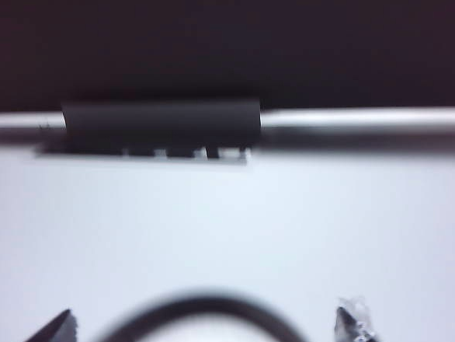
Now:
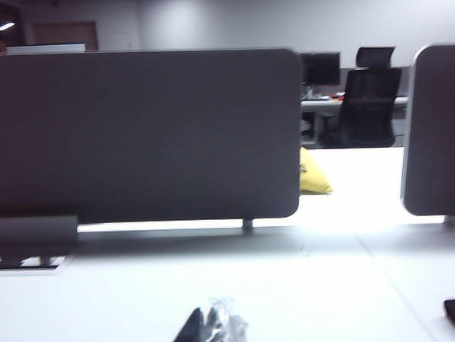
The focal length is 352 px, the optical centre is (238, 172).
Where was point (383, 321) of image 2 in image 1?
out of view
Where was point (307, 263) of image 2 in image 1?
out of view
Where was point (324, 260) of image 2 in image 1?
out of view
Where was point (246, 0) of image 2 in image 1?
out of view
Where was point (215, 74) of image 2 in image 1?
out of view
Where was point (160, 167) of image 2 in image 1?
[376, 29]
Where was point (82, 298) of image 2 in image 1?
[295, 196]
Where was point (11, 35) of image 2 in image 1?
out of view
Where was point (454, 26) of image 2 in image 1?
out of view
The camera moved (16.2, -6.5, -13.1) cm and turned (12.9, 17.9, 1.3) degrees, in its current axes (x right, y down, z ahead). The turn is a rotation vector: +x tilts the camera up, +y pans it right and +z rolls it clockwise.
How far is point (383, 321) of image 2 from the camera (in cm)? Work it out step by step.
In image 1: out of view, so can't triangulate
Depth ≈ 43.3 cm
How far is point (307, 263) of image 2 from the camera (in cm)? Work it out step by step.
In image 1: out of view, so can't triangulate
Depth ≈ 57.1 cm
